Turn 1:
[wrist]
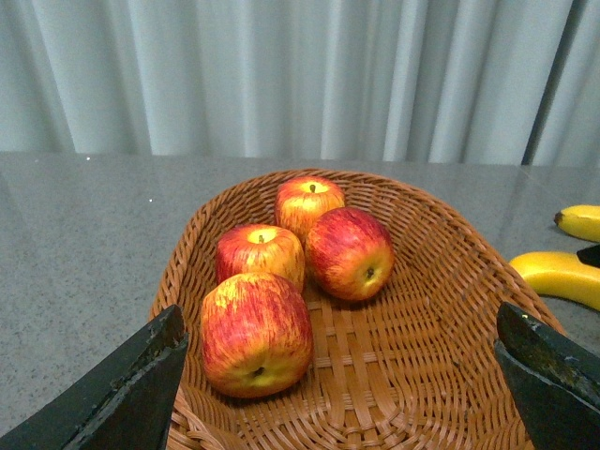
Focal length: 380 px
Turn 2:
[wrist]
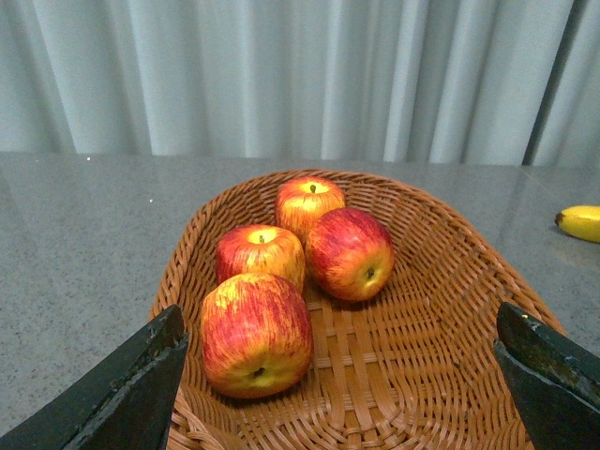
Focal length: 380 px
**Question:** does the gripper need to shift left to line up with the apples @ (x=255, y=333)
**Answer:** Yes

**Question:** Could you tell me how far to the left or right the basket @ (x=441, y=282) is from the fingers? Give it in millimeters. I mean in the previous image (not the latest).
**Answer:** Probably 109 millimeters to the right.

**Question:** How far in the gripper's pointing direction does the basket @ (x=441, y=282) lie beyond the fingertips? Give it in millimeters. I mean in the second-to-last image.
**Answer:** 168 millimeters ahead.

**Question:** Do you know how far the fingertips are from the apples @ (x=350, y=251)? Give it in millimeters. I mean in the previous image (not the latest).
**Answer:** Something like 177 millimeters.

